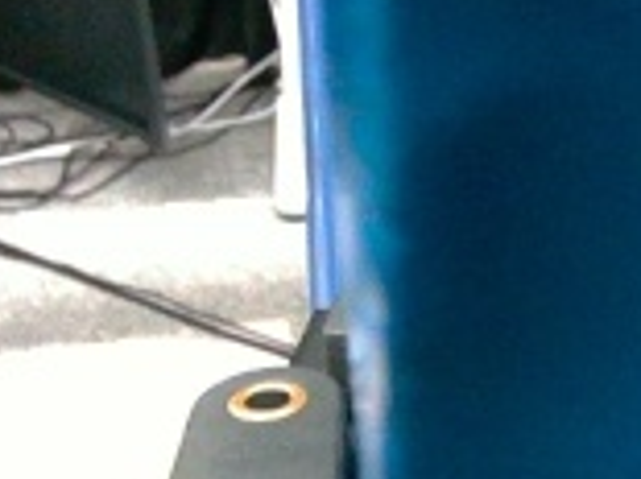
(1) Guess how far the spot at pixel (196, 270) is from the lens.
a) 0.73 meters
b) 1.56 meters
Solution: b
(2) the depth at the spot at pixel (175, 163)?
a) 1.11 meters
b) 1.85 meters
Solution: b
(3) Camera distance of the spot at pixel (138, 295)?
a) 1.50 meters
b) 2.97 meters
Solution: a
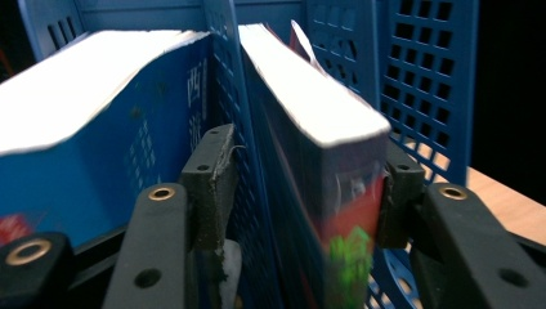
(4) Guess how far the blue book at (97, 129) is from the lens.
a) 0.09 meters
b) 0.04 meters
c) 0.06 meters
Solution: c
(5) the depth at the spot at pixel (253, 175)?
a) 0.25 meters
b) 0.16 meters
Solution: b
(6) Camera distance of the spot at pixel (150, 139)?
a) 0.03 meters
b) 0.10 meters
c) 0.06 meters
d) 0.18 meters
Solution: b
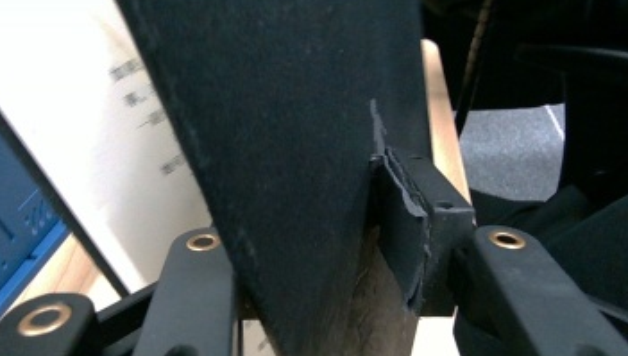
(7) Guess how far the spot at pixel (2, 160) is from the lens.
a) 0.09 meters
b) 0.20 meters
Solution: b
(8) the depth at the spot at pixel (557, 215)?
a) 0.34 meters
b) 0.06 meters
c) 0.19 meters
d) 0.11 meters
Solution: a
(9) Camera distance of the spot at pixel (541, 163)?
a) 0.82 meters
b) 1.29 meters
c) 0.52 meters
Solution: b
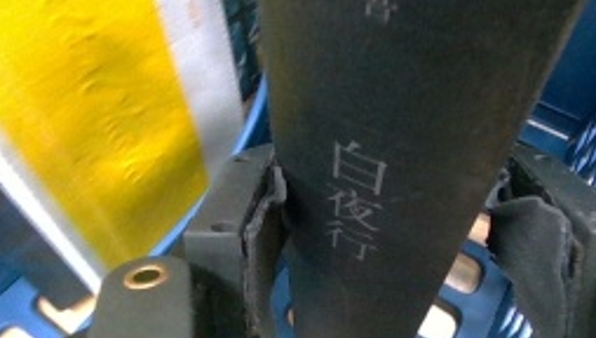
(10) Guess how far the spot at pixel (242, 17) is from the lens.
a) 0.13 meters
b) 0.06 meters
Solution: a
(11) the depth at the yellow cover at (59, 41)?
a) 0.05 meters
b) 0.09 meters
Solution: b
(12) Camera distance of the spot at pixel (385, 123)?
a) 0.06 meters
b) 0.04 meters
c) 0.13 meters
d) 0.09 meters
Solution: a
